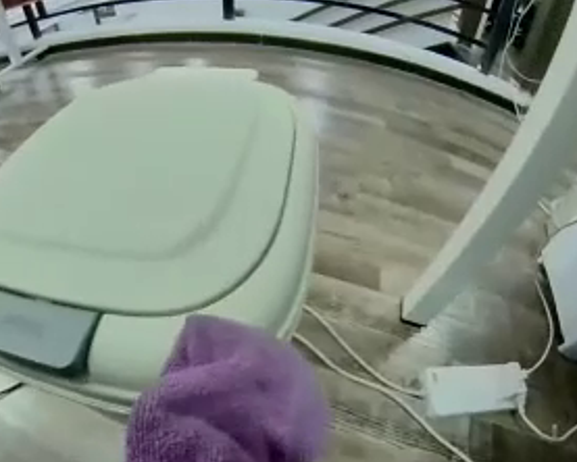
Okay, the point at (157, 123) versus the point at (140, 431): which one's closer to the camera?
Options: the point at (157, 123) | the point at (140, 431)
the point at (140, 431)

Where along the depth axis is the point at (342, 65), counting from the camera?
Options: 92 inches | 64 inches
64 inches

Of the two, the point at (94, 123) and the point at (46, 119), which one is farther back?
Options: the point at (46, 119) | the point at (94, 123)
the point at (46, 119)

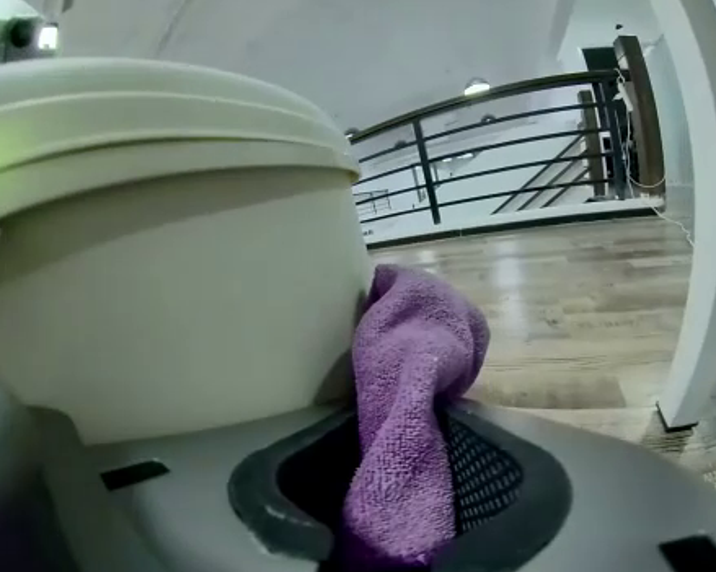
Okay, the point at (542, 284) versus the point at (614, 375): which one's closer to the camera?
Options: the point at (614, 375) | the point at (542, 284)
the point at (614, 375)

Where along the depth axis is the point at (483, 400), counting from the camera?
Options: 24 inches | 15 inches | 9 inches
15 inches

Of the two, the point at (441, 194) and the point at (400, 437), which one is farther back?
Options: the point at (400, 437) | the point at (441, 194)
the point at (441, 194)

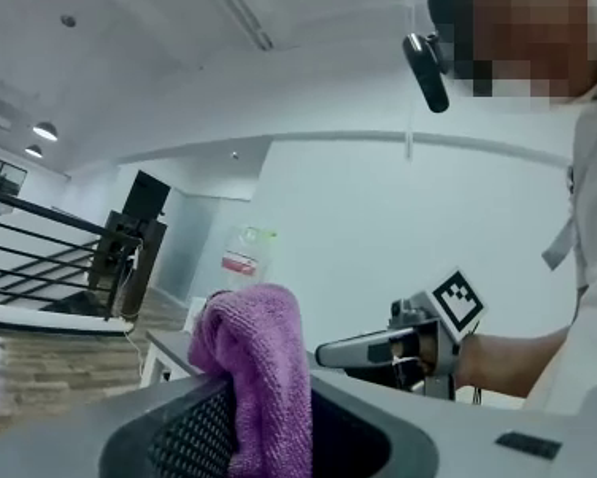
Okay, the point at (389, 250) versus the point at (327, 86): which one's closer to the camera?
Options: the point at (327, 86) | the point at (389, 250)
the point at (389, 250)

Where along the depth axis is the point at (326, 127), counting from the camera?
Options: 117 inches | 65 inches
65 inches

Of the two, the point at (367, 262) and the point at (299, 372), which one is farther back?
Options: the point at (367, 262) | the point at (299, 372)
the point at (367, 262)

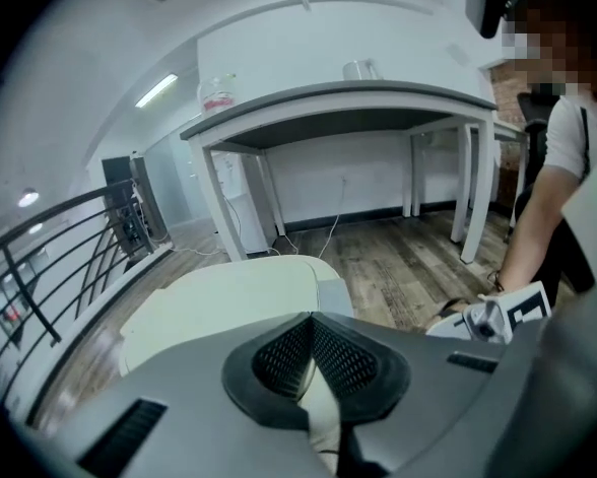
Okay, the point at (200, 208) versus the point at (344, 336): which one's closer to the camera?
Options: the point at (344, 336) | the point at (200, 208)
the point at (344, 336)

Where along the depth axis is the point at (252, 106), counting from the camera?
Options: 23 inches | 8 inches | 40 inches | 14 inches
14 inches

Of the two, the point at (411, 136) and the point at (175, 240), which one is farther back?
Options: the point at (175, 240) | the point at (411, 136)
the point at (175, 240)

